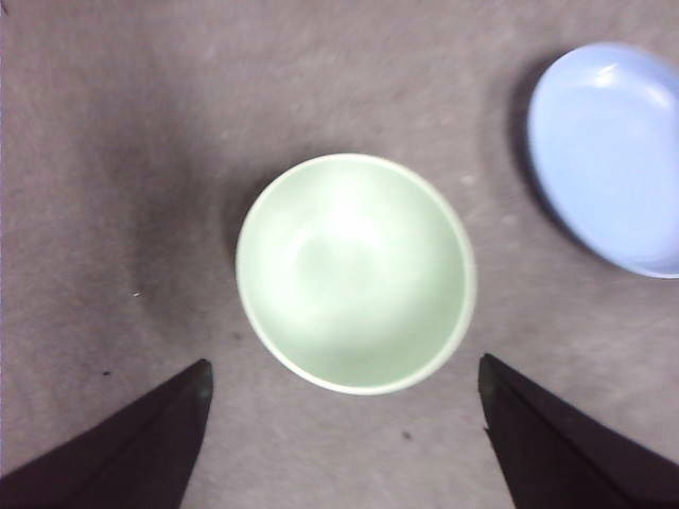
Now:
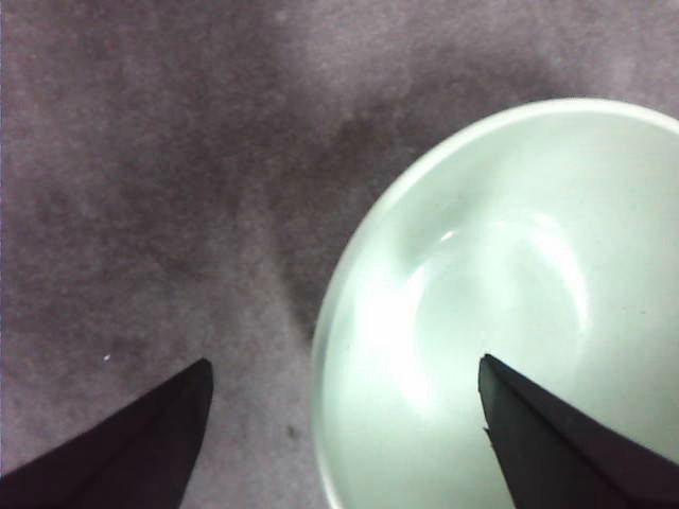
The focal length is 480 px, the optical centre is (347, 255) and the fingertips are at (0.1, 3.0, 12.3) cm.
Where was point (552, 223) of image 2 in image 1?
[361, 217]
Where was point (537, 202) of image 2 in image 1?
[350, 206]
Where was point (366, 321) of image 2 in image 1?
[268, 261]
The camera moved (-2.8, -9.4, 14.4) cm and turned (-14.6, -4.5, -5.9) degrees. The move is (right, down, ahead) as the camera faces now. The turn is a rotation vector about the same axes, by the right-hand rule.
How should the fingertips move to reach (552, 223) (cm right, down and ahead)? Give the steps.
In image 1: (361, 217)
Lens distortion: small
Corrected for the turn = (361, 217) rotated by (14.6, 4.5, 5.9) degrees = (412, 92)
Parallax in x = 412 - 552 = -140 px
Pixels from centre = 412 - 347 = 65 px
Depth = (focal length · move right - pixels from centre · move ahead) / parallax = (480 · (-2.8) - 65 · 14.4) / (-140) = (-1344 - 936) / (-140) = -2280 / (-140) = 16.3 cm
Right of the camera = (x - centre x) · depth / focal length = (552 - 347) · 16.3 / 480 = 7.0 cm
Down from the camera = (y - centre y) · depth / focal length = (223 - 255) · 16.3 / 480 = -1.1 cm
From the fingertips = (right, down, depth) - fingertips = (7.0, -1.1, 16.3) - (0.1, 3.0, 12.3) = (6.9, -4.1, 4.0) cm
Between the fingers? no
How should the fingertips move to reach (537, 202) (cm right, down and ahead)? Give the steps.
In image 1: (350, 206)
Lens distortion: small
Corrected for the turn = (350, 206) rotated by (14.6, 4.5, 5.9) degrees = (401, 79)
Parallax in x = 401 - 537 = -136 px
Pixels from centre = 401 - 347 = 54 px
Depth = (focal length · move right - pixels from centre · move ahead) / parallax = (480 · (-2.8) - 54 · 14.4) / (-136) = (-1344 - 777.6) / (-136) = -2121.6 / (-136) = 15.6 cm
Right of the camera = (x - centre x) · depth / focal length = (537 - 347) · 15.6 / 480 = 6.2 cm
Down from the camera = (y - centre y) · depth / focal length = (202 - 255) · 15.6 / 480 = -1.7 cm
From the fingertips = (right, down, depth) - fingertips = (6.2, -1.7, 15.6) - (0.1, 3.0, 12.3) = (6.1, -4.7, 3.3) cm
Between the fingers? no
